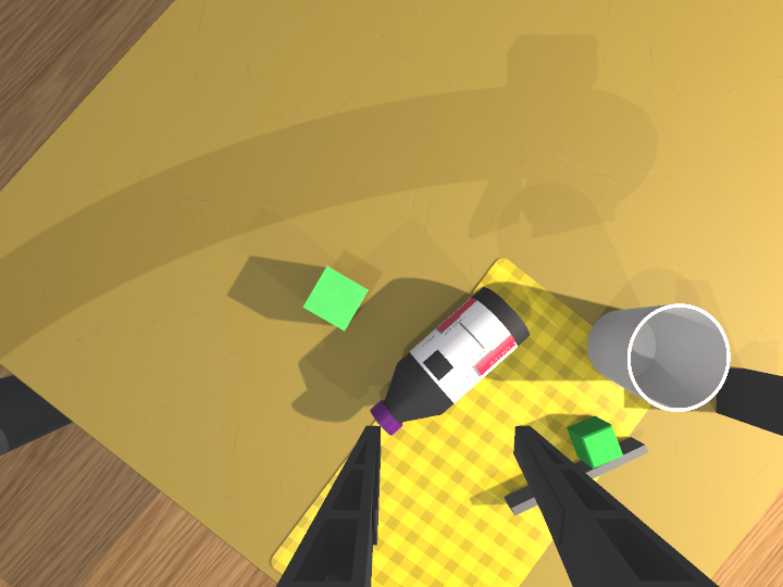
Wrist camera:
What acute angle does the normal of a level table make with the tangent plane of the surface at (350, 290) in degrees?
90

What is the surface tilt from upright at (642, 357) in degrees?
90

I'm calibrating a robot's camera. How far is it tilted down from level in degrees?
86

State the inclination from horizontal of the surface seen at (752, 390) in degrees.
90

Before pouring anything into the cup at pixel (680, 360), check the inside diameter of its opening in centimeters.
8

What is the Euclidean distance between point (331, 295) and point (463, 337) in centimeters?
12

